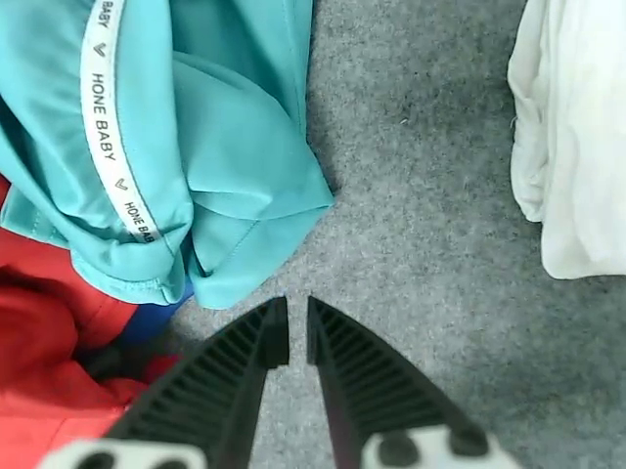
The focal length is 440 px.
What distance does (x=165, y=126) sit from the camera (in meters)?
0.15

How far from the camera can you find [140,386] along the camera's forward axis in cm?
23.0

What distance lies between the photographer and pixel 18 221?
16.7cm

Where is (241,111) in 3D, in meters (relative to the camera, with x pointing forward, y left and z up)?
(0.173, 0.028, 0.049)

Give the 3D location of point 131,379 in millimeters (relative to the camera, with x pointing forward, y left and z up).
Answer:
(251, 102, -82)

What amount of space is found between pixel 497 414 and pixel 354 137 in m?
0.17

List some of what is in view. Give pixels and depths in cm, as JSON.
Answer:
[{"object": "red shirt", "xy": [49, 331], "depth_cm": 19.6}, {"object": "teal shirt", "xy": [225, 147], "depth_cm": 17.1}]

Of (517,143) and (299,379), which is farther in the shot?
(299,379)

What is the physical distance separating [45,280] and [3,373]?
0.04 meters

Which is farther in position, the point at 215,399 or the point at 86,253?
the point at 86,253

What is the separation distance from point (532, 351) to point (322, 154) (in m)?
0.16

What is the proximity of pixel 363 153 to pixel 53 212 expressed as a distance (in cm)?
14.5

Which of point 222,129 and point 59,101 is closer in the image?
point 59,101

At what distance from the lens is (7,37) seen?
0.13m

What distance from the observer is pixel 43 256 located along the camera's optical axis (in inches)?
7.44

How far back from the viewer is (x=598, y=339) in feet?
0.78

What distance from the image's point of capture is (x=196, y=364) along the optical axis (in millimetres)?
99

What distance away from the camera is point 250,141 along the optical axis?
0.585ft
